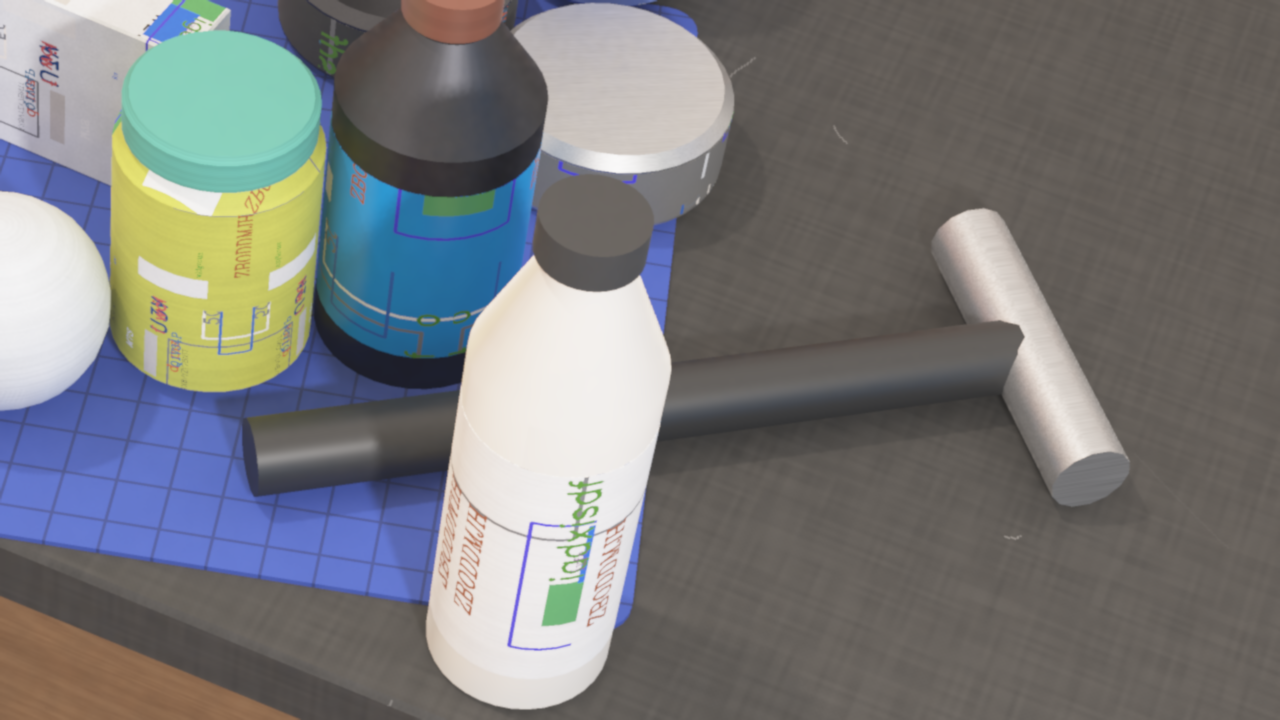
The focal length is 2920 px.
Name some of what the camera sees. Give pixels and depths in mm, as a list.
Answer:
- jar (215, 210): 859 mm

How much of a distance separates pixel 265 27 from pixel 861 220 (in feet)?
0.733

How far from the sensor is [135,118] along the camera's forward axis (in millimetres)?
854

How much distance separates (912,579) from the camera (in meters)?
0.916

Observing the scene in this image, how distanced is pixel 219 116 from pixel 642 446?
6.74 inches

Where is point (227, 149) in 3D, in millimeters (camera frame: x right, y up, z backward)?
(-120, 61, -850)

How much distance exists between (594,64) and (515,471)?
0.256m

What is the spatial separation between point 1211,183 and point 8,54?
0.430 metres

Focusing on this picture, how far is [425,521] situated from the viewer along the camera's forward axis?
90.1 cm

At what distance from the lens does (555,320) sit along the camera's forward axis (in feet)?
2.481

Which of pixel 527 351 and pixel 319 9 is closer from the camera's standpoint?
pixel 527 351

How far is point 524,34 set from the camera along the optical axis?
100.8 cm

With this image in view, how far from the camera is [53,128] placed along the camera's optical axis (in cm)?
97.1

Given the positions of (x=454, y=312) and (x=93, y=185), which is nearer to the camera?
(x=454, y=312)

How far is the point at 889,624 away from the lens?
903 mm

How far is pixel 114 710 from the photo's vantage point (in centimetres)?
189.1

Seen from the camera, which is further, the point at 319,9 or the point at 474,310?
the point at 319,9

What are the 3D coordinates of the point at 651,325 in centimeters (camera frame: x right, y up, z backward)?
(0.3, 0.9, -77.3)
